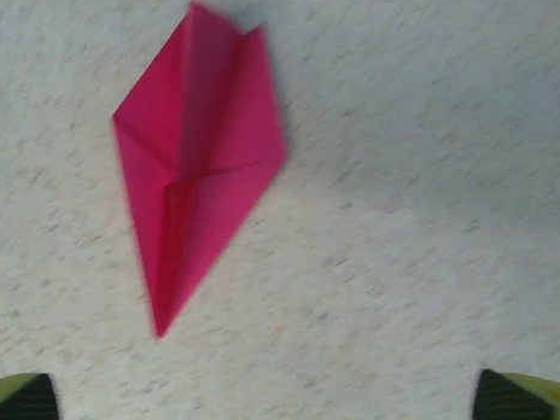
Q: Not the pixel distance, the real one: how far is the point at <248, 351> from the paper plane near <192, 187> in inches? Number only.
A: 4.0
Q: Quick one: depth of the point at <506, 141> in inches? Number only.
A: 11.6
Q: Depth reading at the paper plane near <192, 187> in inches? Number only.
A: 11.0
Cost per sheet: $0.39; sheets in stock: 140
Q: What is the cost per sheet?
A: The cost per sheet is $0.39.
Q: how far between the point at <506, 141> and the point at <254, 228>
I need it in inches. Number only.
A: 6.4
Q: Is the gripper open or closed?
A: Open
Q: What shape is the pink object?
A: Like a kite
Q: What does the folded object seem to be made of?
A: Paper
